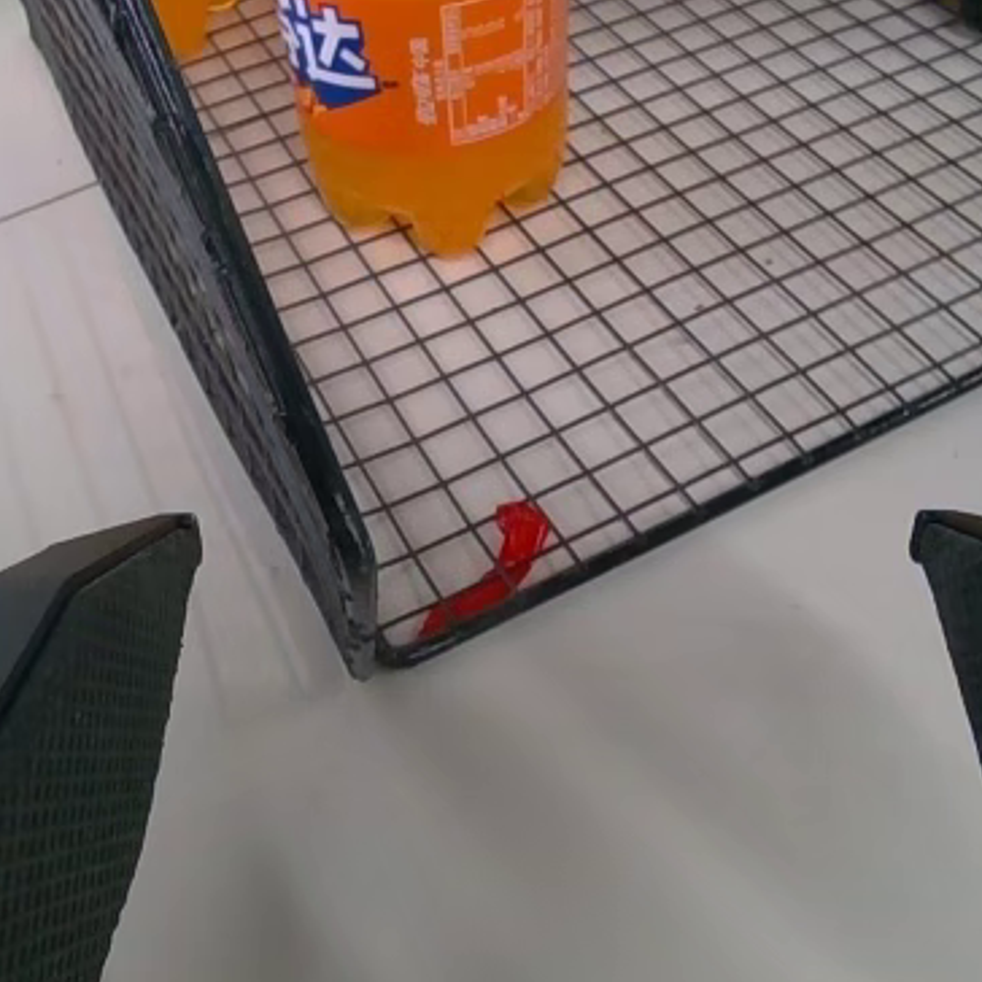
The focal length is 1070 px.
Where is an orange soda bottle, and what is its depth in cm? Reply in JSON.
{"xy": [422, 6], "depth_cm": 19.6}
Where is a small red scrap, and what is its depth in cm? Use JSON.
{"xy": [522, 538], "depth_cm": 19.9}
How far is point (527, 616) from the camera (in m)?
0.188
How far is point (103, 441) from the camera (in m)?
0.222
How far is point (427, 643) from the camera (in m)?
0.186
